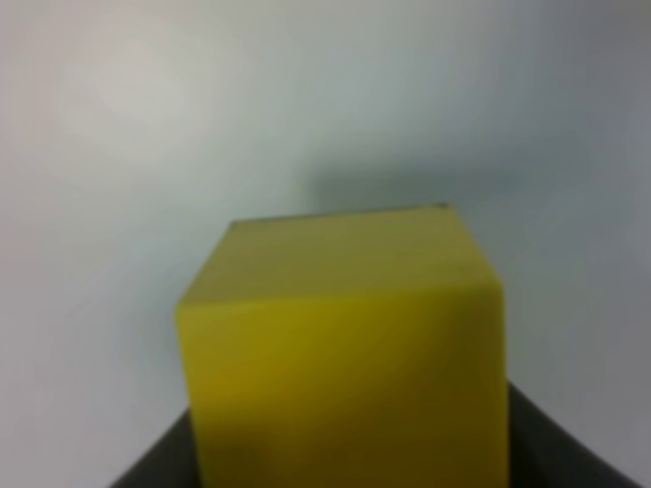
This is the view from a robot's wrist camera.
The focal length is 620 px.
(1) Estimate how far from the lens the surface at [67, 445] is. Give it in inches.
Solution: 6.6 in
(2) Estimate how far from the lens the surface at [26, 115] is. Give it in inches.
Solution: 5.6 in
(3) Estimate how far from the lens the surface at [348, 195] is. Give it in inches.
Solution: 5.8 in
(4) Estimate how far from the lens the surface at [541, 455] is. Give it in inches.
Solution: 4.0 in
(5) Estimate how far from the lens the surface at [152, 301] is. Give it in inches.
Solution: 6.1 in
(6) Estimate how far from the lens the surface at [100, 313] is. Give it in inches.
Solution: 6.1 in
